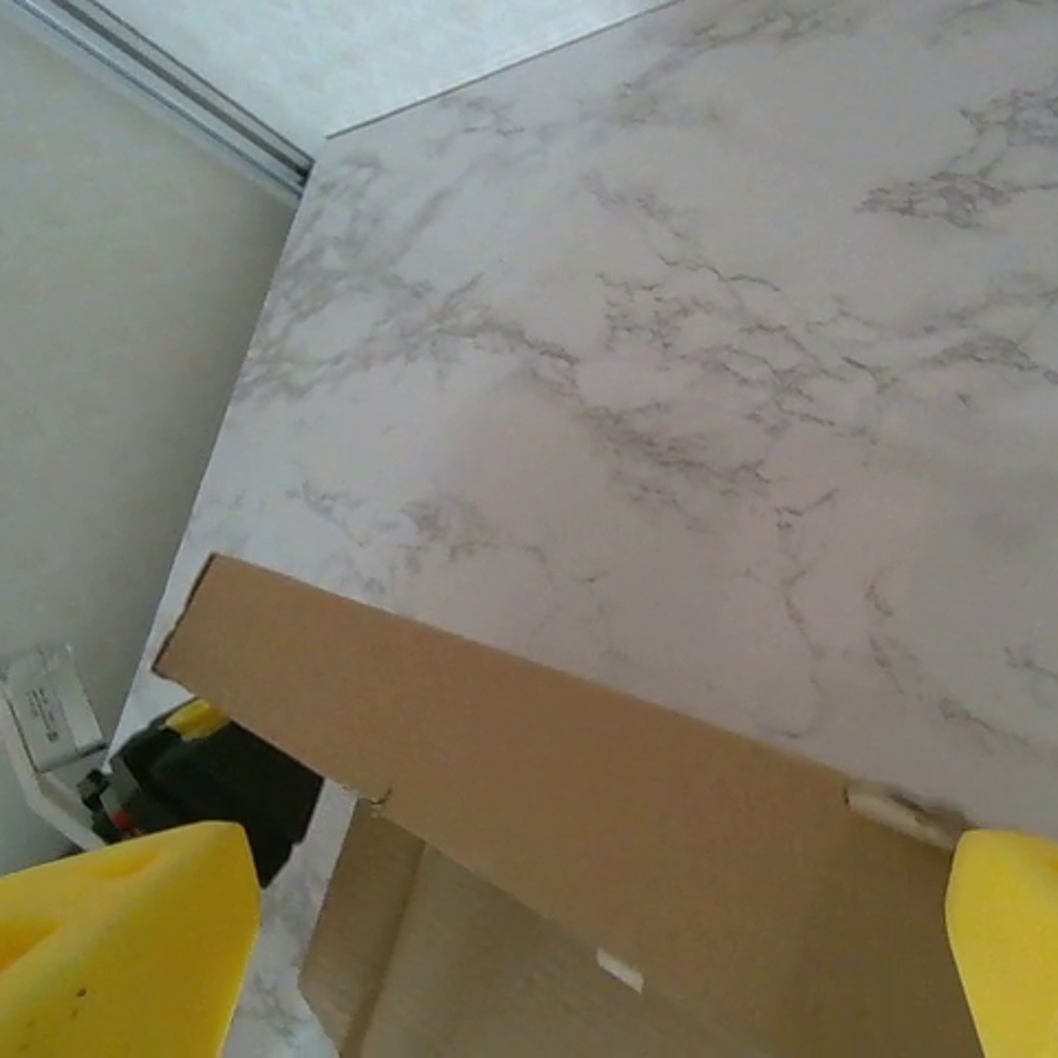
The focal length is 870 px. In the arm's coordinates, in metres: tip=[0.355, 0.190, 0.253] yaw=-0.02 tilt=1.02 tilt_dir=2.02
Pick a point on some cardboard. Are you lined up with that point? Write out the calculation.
Cardboard: at (702, 854)
Spot straight below the gripper: (862, 893)
Error right in the image ≈ -0.030 m
Error up in the image ≈ 0.008 m
Image right, in the arm's axes = (cos(yaw), sin(yaw)) = (cos(-0.02), sin(-0.02)) = (1.000, -0.020)
Image up, in the arm's axes = (-sin(yaw), cos(yaw)) = (0.020, 1.000)
Move = error right × image right + error up × image up = -0.030 × (1.000, -0.020) + 0.008 × (0.020, 1.000) = (-0.030, 0.009) m
Goal = tip + move = (0.355, 0.190) + (-0.030, 0.009) = (0.325, 0.199) m
Length of the move = √((-0.030)² + 0.009²) = 0.031 m
Lined up (within 0.02 m)? 0.031 ≥ 0.02, so no
